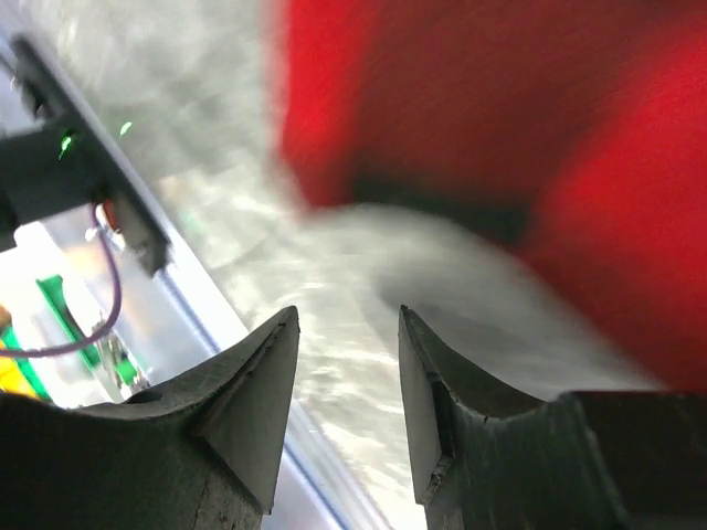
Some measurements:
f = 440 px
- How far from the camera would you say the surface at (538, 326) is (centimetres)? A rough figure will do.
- It's 12 centimetres away.
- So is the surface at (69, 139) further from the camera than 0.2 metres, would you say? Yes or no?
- Yes
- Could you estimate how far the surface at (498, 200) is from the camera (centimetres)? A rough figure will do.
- Its depth is about 11 centimetres.
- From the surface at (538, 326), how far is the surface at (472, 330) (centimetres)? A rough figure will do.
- Roughly 2 centimetres in a straight line.
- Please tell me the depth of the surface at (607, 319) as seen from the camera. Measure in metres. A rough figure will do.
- Maybe 0.10 metres.
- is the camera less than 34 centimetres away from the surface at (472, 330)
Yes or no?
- Yes
